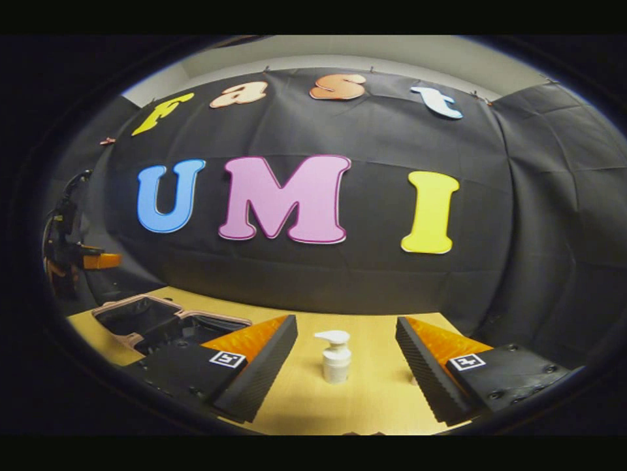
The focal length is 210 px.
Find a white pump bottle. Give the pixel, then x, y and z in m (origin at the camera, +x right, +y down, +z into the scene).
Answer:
(336,356), at (0.028, 0.219, 0.276)

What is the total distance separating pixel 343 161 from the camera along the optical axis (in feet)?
1.791

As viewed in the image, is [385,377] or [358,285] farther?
[358,285]

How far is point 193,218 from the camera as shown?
0.607 m

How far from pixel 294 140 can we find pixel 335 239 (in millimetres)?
358

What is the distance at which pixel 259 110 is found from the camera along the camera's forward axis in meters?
0.581

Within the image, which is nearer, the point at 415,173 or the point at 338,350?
the point at 338,350

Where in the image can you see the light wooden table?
(379, 398)

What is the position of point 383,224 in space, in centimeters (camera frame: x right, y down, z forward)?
(19.0, -3.6, 54.2)

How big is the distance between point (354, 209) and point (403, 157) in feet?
0.785

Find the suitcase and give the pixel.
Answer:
[144,318]

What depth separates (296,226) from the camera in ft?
1.859

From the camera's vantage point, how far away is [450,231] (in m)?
0.520

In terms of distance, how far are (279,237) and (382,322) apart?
1.381ft

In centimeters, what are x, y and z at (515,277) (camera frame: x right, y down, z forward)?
(69.2, 16.6, 44.2)

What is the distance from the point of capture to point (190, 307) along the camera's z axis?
1.929ft

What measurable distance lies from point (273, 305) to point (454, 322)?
2.085 feet

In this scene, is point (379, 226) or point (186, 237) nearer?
point (379, 226)

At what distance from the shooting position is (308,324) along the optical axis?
0.556m

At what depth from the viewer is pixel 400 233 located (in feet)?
1.764
